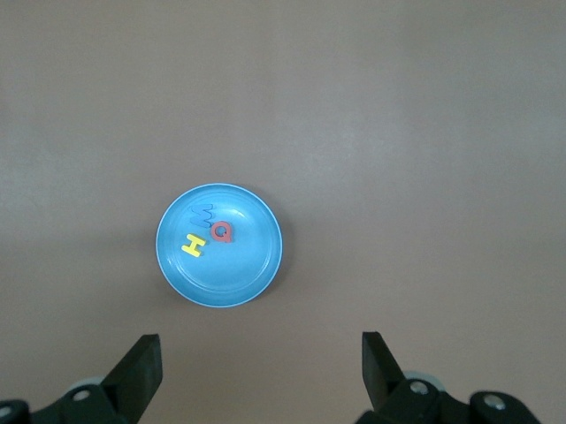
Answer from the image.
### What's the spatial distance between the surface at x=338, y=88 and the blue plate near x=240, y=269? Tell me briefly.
Just about 33.0cm.

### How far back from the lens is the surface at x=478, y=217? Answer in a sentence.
It's 56.1cm away.

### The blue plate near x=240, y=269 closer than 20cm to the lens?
Nope

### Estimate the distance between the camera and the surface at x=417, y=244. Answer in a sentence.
The camera is 56.3cm from the surface at x=417, y=244.

